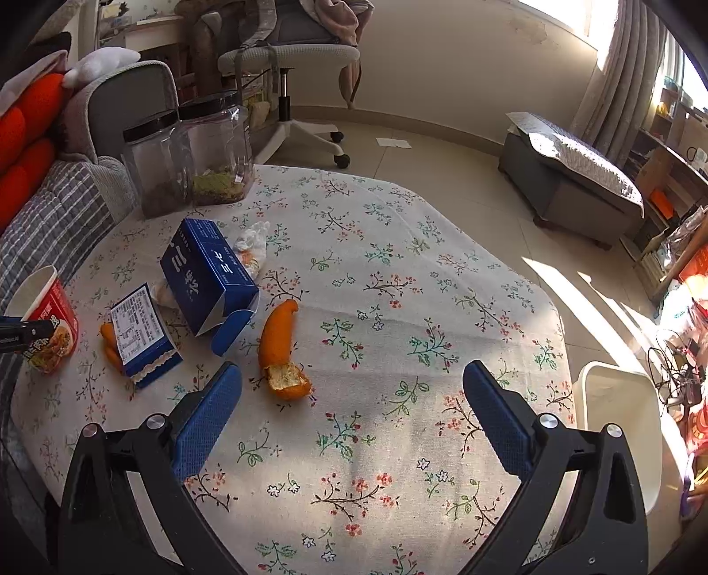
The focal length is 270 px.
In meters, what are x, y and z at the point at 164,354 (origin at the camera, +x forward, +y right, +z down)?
(0.195, -0.168, 0.058)

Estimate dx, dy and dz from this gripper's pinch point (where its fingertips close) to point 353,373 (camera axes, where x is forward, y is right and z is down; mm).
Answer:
(86, -2, 32)

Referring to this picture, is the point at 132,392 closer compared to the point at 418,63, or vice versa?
the point at 132,392

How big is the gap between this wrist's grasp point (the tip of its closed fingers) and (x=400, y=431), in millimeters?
95

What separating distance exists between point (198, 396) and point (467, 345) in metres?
0.221

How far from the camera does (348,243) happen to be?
1.040ft

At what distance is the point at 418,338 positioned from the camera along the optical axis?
23.7 cm

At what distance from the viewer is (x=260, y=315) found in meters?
0.248

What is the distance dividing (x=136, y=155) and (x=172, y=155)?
0.061 m

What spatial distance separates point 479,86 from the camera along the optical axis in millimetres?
1128

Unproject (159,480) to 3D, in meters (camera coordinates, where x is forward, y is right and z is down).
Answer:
(0.041, -0.047, 0.046)

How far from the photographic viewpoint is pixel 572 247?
33.35 inches

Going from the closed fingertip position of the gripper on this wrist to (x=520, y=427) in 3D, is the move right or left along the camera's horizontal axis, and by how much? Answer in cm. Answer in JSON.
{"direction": "right", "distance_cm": 4.9}

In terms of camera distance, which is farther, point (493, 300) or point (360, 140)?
point (360, 140)

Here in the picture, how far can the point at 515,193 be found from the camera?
106.7 cm

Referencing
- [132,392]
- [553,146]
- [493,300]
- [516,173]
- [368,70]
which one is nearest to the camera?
[132,392]

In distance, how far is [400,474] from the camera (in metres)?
0.162

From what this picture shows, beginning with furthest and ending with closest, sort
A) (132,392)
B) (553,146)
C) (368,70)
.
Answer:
(368,70) > (553,146) > (132,392)

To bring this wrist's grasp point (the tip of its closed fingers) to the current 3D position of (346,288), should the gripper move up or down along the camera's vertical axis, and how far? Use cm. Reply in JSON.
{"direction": "up", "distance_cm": 3.7}

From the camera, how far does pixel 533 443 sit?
0.057 m

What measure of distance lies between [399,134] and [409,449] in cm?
160.0

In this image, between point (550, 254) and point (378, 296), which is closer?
point (378, 296)

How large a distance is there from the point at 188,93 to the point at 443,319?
5.529ft

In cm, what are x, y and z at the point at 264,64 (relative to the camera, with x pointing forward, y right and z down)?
(57.8, -26.9, -67.4)

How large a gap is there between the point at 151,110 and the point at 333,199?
16.42 inches

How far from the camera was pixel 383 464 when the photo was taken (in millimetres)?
167

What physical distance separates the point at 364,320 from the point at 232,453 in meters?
0.162
